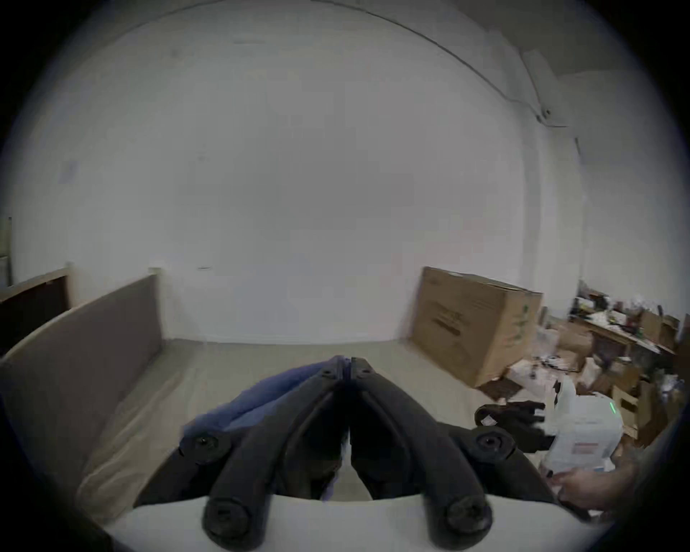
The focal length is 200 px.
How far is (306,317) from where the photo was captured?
3.455 feet

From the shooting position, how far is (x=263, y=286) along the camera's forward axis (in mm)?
955

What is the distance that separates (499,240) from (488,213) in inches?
10.54

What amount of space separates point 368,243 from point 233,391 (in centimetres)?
94.3

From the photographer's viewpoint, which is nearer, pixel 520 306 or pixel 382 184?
pixel 520 306

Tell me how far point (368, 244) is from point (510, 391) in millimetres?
1105

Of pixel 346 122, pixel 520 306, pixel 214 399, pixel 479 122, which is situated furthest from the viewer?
pixel 479 122

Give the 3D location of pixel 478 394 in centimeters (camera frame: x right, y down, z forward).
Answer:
(62.2, 54.9, 72.3)

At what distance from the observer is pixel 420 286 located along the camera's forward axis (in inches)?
49.41

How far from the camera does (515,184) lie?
1.333 meters

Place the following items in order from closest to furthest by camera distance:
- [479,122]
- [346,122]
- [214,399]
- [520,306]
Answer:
[214,399] < [520,306] < [346,122] < [479,122]

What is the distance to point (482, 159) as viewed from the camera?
47.30 inches

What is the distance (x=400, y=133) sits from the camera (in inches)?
39.85

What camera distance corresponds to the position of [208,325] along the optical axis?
0.892m

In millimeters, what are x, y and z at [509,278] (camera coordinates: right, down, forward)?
(1500, 13, 1485)

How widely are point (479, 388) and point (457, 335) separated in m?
0.306

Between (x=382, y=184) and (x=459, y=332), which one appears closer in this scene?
(x=459, y=332)

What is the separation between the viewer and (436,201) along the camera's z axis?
1161mm

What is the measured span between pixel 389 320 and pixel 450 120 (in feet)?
4.986

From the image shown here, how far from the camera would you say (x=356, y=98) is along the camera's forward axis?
0.892m

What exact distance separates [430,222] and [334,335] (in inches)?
35.10

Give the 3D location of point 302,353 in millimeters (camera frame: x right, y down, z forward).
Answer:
(-220, 397, 994)

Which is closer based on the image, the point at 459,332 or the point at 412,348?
the point at 459,332
